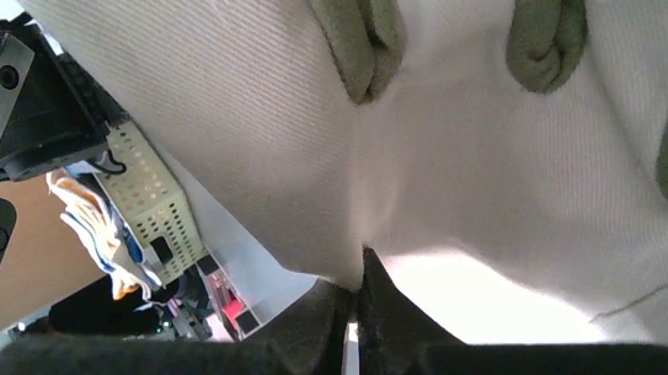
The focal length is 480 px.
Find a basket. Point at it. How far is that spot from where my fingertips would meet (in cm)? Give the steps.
Where the fingertips would meet: at (356, 258), depth ~ 14.9 cm
Basket: at (147, 194), depth ~ 63.0 cm
Forward = object depth - fingertip depth = 63.0 - 14.9 = 48.1 cm
Right of the fingertips ~ -28.3 cm
Down from the fingertips ~ -1.9 cm
Total distance = sqrt(forward**2 + right**2 + down**2) = sqrt(48.1**2 + (-28.3)**2 + (-1.9)**2) = 55.8 cm
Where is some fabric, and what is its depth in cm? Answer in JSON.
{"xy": [549, 22], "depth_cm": 8.0}
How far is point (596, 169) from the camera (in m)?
0.095
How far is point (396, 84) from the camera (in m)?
0.098
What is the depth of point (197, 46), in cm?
6.8
